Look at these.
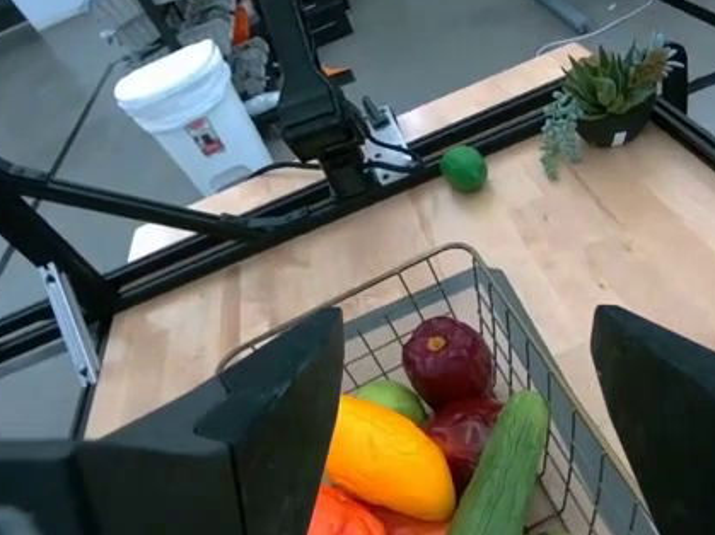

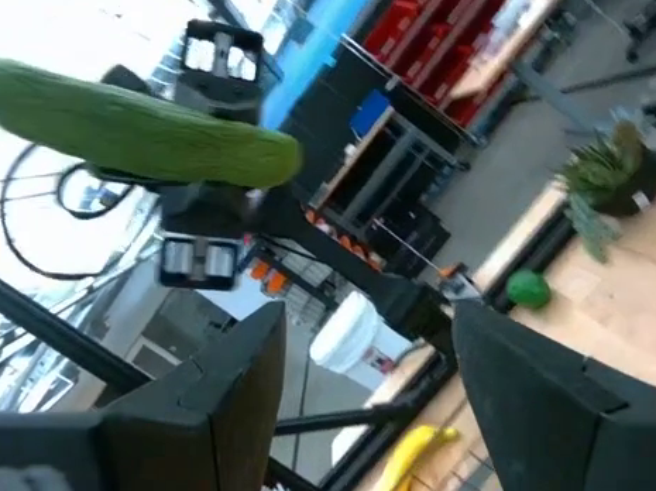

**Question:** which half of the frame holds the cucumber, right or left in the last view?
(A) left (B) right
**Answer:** (A)

